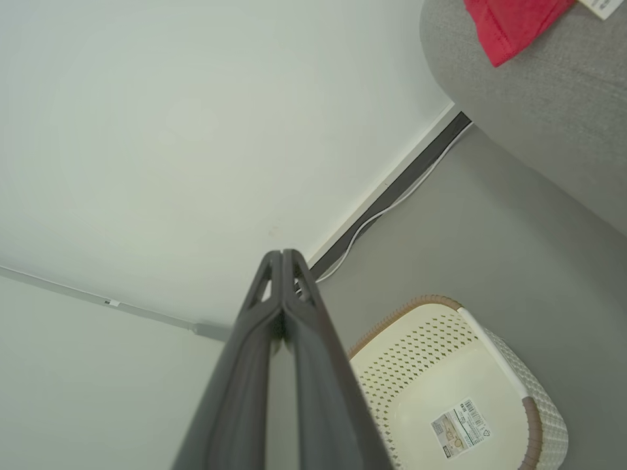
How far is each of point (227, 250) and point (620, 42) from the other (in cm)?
71.1

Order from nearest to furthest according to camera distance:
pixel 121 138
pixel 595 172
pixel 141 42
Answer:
pixel 595 172 < pixel 141 42 < pixel 121 138

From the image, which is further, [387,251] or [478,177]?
[387,251]

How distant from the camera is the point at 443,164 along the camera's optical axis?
0.674 meters

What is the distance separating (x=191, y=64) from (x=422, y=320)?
0.530 meters

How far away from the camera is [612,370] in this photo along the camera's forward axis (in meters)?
0.367

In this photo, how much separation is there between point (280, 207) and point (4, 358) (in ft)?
2.118

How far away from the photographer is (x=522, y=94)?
258 mm

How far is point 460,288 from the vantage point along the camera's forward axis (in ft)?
1.798

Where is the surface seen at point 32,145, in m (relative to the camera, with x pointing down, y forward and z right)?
(-0.166, 0.526, -0.515)

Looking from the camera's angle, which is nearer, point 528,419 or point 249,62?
point 528,419

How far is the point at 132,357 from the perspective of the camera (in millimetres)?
729

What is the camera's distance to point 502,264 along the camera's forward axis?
51.0 cm

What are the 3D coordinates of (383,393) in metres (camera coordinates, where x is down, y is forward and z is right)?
(0.254, 0.536, 0.112)

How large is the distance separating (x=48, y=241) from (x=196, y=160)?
40.6 cm

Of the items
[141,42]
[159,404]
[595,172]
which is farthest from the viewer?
[159,404]

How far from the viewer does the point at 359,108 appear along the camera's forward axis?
61.3cm

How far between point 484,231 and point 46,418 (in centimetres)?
85.8

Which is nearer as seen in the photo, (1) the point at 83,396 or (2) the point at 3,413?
(2) the point at 3,413

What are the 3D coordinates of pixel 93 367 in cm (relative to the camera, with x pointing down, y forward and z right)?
(29.6, 66.0, -48.7)

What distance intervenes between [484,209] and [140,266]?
737 mm

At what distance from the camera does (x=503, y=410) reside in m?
0.425

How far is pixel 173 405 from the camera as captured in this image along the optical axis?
71.5cm
